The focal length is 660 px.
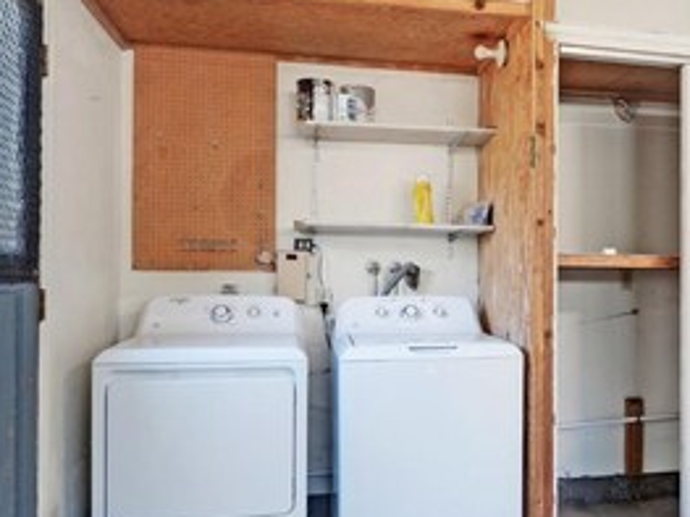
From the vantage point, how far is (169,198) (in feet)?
10.2

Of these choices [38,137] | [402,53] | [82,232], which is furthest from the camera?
[402,53]

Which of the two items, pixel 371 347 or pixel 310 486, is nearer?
pixel 371 347

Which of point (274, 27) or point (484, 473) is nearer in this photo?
point (484, 473)

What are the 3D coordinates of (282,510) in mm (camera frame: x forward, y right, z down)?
(2255, -184, 847)

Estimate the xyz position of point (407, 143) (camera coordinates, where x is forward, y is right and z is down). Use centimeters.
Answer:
(320, 34, -55)

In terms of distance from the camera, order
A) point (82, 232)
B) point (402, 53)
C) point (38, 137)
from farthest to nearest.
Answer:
1. point (402, 53)
2. point (82, 232)
3. point (38, 137)

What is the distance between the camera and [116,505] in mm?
2239

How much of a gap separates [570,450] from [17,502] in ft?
8.09

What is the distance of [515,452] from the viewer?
2337 millimetres

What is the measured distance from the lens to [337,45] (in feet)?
9.96

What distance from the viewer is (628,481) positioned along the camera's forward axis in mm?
3295

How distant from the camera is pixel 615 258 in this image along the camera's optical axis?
2.60m

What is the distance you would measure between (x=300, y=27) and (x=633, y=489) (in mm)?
2806

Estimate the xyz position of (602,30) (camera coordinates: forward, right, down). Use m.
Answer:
(2.44, 1.00, -0.87)

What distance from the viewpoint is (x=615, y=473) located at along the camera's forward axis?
3.31 m

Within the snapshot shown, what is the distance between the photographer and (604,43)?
8.04 feet

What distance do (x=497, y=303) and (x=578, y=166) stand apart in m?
1.05

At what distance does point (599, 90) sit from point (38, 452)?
2.85m

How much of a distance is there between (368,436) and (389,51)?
68.1 inches

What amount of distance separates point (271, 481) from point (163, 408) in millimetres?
421

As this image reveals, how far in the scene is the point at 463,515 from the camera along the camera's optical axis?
2.32 metres
